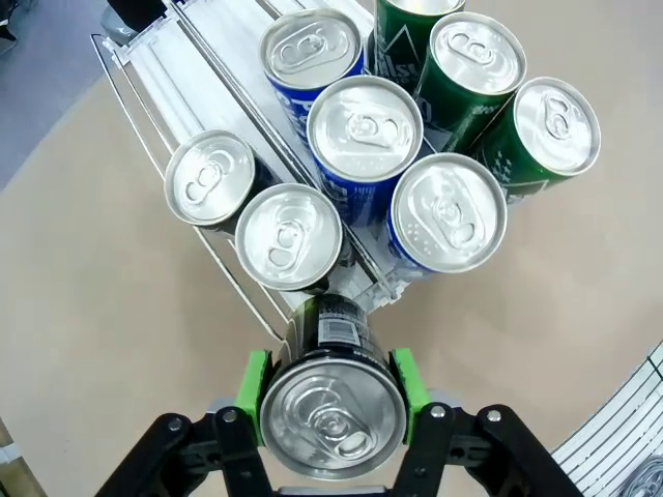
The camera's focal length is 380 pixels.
### Please tell me the depth of the surface at (197, 403) as seen from the camera. (in centimeters)
30.7cm.

### Please tell me the depth of the surface at (514, 58) as seen from the camera. (in centimeters)
15.8cm.

### Please tell me the depth of the surface at (132, 229) as seen from the camera. (in centimeters)
32.0cm.

